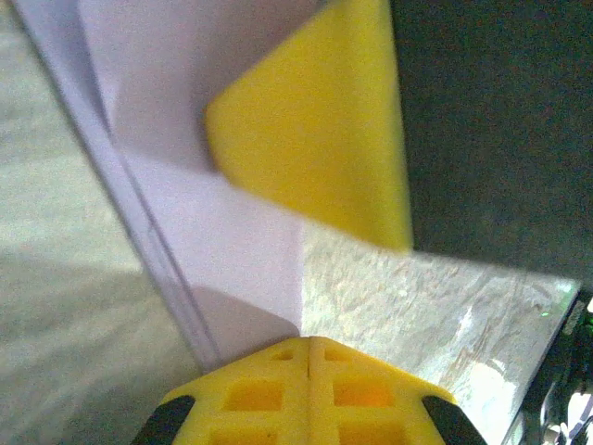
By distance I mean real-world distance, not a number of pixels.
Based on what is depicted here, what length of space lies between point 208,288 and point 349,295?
46mm

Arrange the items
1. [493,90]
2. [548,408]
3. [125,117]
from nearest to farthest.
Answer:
[493,90] < [125,117] < [548,408]

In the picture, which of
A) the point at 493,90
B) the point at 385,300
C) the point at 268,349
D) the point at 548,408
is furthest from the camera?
the point at 548,408

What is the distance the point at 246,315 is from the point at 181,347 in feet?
0.053

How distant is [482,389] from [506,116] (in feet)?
0.624

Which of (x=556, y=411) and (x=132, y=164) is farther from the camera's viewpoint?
(x=556, y=411)

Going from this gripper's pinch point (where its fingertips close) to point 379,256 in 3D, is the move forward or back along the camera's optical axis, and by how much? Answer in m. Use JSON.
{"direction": "forward", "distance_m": 0.022}

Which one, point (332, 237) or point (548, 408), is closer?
point (332, 237)

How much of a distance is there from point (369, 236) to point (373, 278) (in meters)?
0.067

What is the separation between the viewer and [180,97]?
6.8 centimetres

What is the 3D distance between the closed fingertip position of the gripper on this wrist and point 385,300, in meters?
0.039

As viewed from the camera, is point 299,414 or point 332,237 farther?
point 332,237

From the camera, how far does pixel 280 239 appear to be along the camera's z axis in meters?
0.087

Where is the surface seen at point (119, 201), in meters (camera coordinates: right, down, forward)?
(-0.032, -0.004, 0.063)

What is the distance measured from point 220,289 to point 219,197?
0.78 inches

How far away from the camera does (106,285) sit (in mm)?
63

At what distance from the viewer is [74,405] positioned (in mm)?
62

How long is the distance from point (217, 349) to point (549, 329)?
0.902 ft

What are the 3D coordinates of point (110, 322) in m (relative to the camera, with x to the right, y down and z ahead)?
(-0.034, 0.018, 0.064)

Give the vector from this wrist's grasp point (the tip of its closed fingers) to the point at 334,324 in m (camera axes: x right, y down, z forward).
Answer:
(0.008, -0.006, 0.011)

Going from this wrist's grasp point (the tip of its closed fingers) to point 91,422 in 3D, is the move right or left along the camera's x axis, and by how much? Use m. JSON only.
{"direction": "left", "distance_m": 0.039}

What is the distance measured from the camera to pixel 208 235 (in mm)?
75

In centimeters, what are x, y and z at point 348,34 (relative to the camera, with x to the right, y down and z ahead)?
(0.5, -2.1, 4.1)

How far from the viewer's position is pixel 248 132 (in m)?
0.059

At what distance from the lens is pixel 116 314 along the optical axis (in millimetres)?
65

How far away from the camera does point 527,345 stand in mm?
230

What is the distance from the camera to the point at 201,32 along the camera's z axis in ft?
0.226
